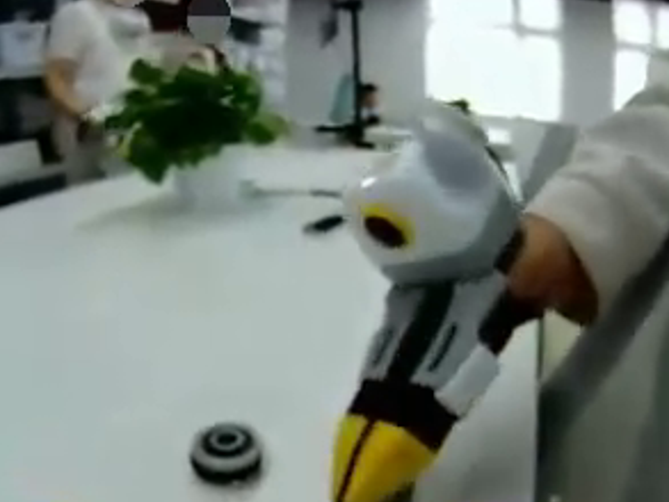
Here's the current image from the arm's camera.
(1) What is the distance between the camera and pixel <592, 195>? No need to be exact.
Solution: Estimated at 28 cm.
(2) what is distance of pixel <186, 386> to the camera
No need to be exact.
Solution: It's 35 cm away.
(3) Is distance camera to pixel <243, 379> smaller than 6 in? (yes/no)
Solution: No
